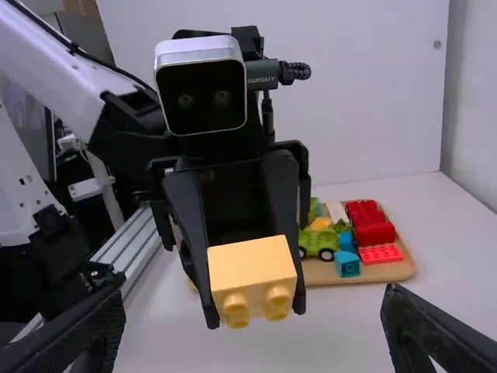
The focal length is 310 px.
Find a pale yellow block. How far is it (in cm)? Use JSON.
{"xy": [252, 273], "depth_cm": 11.1}
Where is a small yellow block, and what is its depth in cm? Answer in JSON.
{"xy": [321, 223], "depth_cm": 60.3}
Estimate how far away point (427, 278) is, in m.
0.456
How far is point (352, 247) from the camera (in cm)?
51.6
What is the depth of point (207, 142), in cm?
18.7
